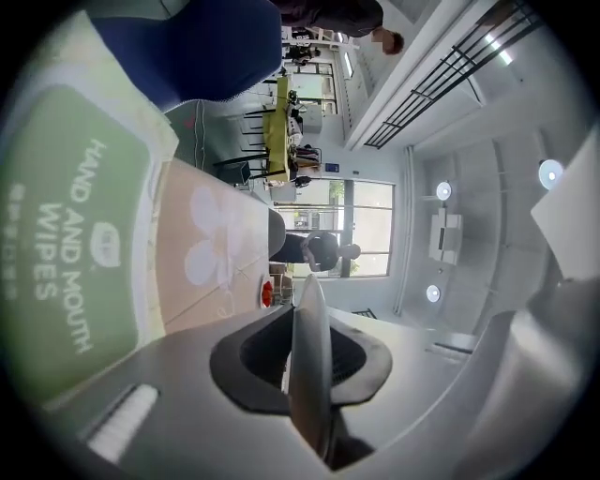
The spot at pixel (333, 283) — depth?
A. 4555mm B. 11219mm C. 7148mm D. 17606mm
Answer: A.
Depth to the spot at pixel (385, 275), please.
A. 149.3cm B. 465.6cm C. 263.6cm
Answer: B.
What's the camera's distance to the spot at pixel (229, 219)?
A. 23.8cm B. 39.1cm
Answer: A.
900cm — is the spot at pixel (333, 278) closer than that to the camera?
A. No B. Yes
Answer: B.
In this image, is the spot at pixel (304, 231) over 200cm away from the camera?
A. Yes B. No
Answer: A.
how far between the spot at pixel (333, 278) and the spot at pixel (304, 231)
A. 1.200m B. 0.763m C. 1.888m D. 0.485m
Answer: C.
